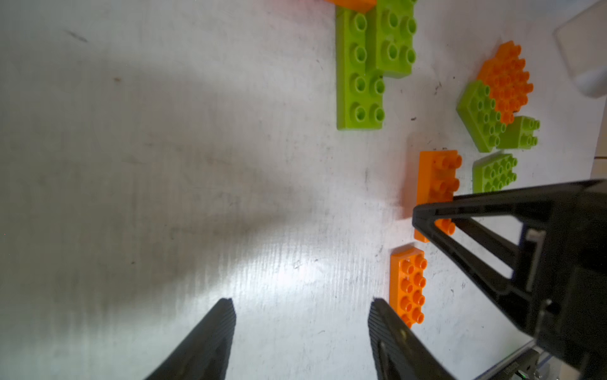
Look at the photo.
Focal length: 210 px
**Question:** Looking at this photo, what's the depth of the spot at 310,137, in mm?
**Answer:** 133 millimetres

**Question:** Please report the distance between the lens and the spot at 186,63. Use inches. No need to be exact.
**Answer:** 4 inches

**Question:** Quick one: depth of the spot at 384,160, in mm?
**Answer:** 164 millimetres

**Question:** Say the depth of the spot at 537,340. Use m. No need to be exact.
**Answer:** 0.10 metres

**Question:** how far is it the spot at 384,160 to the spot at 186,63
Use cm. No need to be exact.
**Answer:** 14 centimetres

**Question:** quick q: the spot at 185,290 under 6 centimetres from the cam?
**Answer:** No

